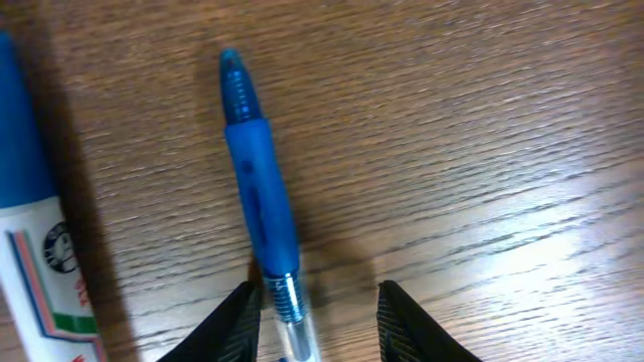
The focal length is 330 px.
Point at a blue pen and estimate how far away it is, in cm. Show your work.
Location: (263, 189)
Endpoints: (243, 212), (288, 201)
Apparent size = √((288 - 243)² + (212 - 201)²) = 46 px
Real size ≈ 1.2 cm
Depth = focal length · real size / apparent size = 330 · 1.2 / 46 = 8.6 cm
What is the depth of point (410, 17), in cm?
8.4
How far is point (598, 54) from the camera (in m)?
0.09
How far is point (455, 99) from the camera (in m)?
0.09
